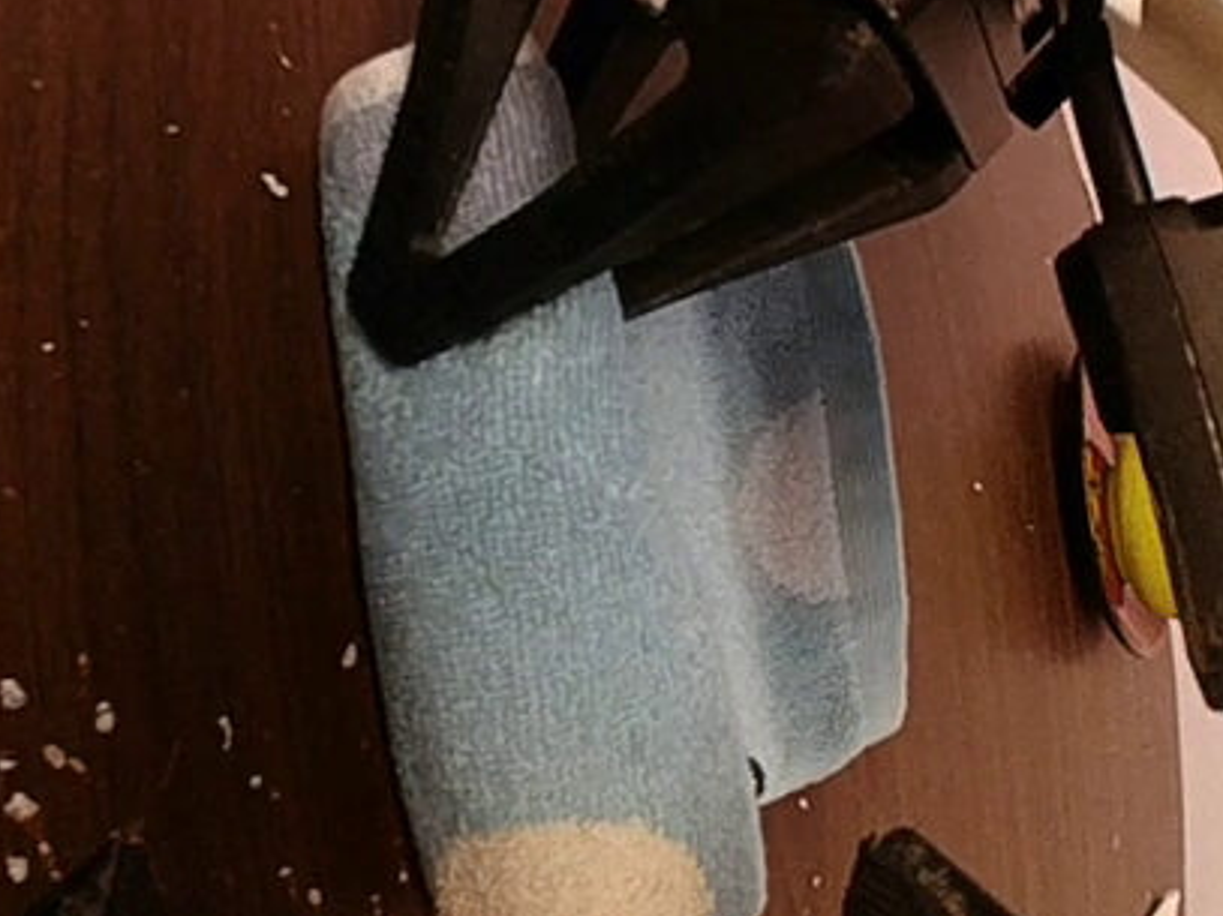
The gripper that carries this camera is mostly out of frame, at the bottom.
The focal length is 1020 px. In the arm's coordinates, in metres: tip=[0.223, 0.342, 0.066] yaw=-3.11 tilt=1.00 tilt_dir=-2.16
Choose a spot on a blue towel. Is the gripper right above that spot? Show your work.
Blue towel: at (638, 608)
Where the gripper would land: (250, 838)
Offset right in the image ≈ 0.028 m
Offset up in the image ≈ 0.032 m
Image right, in the arm's axes = (cos(yaw), sin(yaw)) = (cos(-3.11), sin(-3.11)) = (-1.000, -0.032)
Image up, in the arm's axes = (-sin(yaw), cos(yaw)) = (0.032, -1.000)
Move = offset right × image right + offset up × image up = 0.028 × (-1.000, -0.032) + 0.032 × (0.032, -1.000) = (-0.027, -0.033) m
Goal = tip + move = (0.223, 0.342) + (-0.027, -0.033) = (0.196, 0.309) m
Distance to move = √((-0.027)² + (-0.033)²) = 0.043 m
Lined up (within 0.02 m)? 0.043 ≥ 0.02, so no
